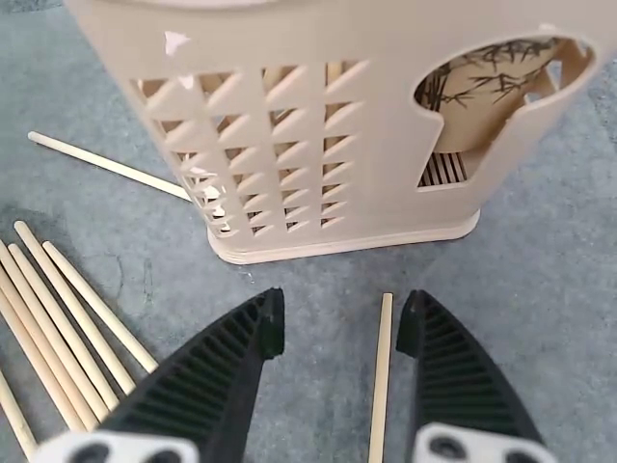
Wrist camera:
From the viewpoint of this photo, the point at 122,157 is 10.4 inches away.
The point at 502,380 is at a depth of 3.6 inches.
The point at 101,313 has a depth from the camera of 8.8 inches.
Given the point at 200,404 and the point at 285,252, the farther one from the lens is the point at 285,252.
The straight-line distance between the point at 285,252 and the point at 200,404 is 5.3 inches.
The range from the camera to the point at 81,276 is 9.3 inches.
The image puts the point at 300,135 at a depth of 5.2 inches.
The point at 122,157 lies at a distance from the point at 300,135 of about 6.8 inches.
